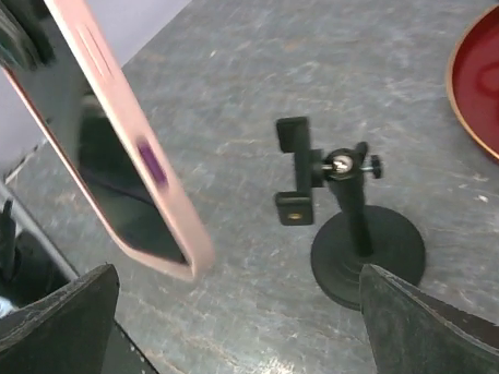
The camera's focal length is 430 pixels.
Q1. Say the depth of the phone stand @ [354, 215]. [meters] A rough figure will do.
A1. 0.35 meters

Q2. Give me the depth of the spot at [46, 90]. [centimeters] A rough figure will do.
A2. 17 centimeters

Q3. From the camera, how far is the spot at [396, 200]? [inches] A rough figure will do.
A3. 18 inches

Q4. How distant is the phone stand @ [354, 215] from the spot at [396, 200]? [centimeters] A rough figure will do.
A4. 13 centimeters

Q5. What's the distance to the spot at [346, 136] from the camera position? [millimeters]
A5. 524 millimeters

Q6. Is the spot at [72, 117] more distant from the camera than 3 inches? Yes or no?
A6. yes

